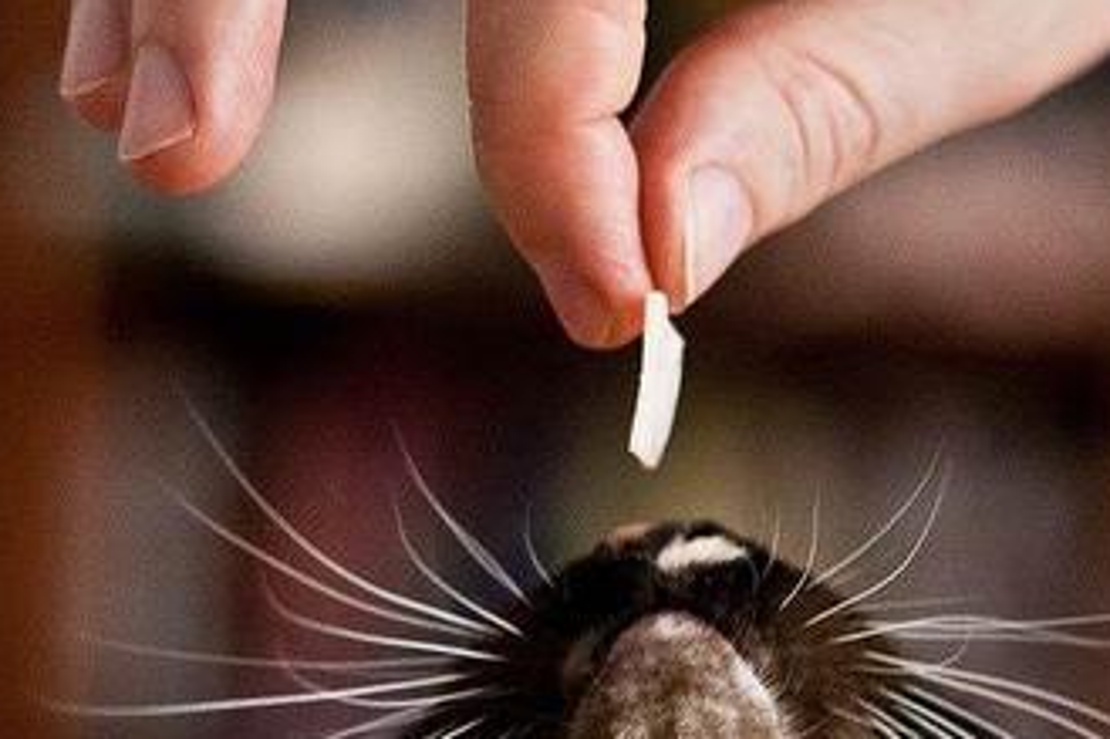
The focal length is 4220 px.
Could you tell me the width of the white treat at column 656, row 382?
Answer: 0.4 centimetres
